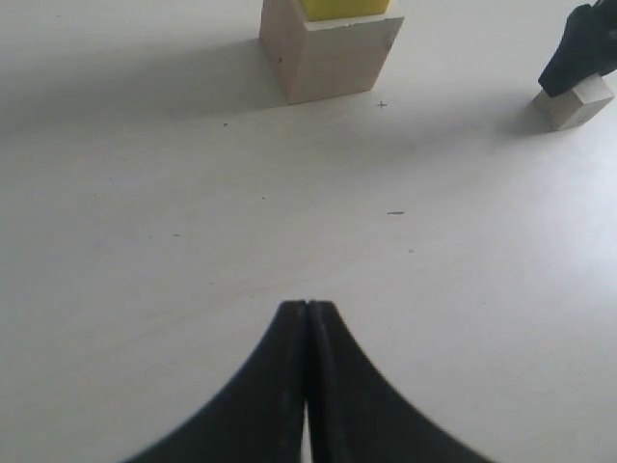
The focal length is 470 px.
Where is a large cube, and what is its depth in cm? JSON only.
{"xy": [331, 58], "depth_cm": 36.0}
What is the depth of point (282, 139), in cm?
37.6
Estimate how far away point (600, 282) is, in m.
0.367
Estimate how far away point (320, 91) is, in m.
0.391
